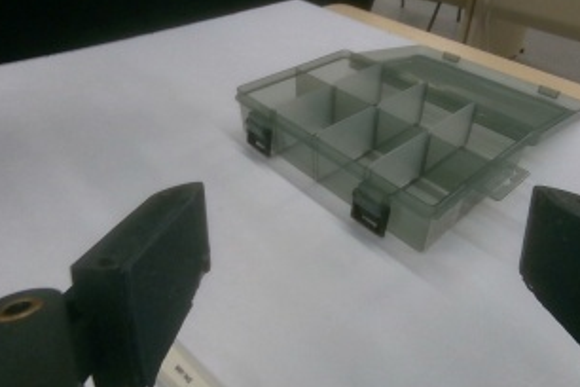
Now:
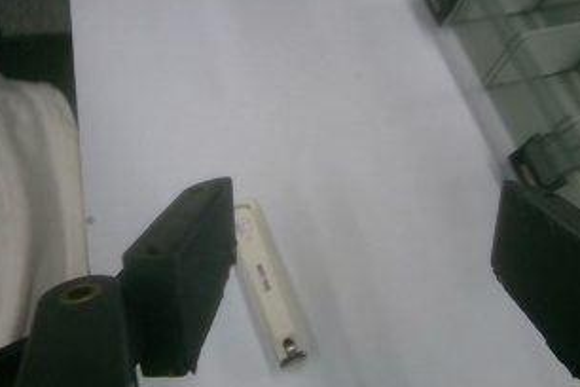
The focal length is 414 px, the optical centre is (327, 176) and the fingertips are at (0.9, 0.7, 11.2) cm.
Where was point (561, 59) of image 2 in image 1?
[359, 144]
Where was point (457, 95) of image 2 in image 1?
[300, 194]
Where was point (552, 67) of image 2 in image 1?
[356, 151]
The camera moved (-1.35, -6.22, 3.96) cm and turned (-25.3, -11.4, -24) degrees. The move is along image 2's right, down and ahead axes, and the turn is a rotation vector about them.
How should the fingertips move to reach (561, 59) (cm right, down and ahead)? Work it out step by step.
Match in image 1: (359, 144)
Lens distortion: small
Corrected for the turn = (359, 144) rotated by (25.3, 11.4, 24) degrees = (509, -21)
Shift in y = -21 - 59 = -80 px
Pixels from centre = -21 - 176 = -197 px
Depth = (focal length × move down - pixels from centre × move ahead) / shift = (414 × (-6.22) - (-197) × 3.96) / (-80) = (-2575.08 - (-780.12)) / (-80) = -1794.96 / (-80) = 22.4 cm
Right of the camera ≈ 12.8 cm
Down from the camera ≈ -6.4 cm
Offset = (right, down, depth) - fingertips = (12.8, -6.4, 22.4) - (0.9, 0.7, 11.2) = (11.9, -7.1, 11.2) cm
Between the fingers? no
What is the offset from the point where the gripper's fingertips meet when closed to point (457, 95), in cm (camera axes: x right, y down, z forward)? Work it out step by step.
Match in image 1: (300, 194)
Lens distortion: small
Corrected for the turn = (300, 194) rotated by (25.3, 11.4, 24) degrees = (418, 11)
Shift in y = 11 - 95 = -84 px
Pixels from centre = 11 - 176 = -165 px
Depth = (focal length × move down - pixels from centre × move ahead) / shift = (414 × (-6.22) - (-165) × 3.96) / (-84) = (-2575.08 - (-653.4)) / (-84) = -1921.68 / (-84) = 22.9 cm
Right of the camera = (x - centre x) × depth / focal length = (457 - 327) × 22.9 / 414 = 7.2 cm
Down from the camera = (y - centre y) × depth / focal length = (95 - 176) × 22.9 / 414 = -4.5 cm
Offset = (right, down, depth) - fingertips = (7.2, -4.5, 22.9) - (0.9, 0.7, 11.2) = (6.3, -5.2, 11.7) cm
Between the fingers? no
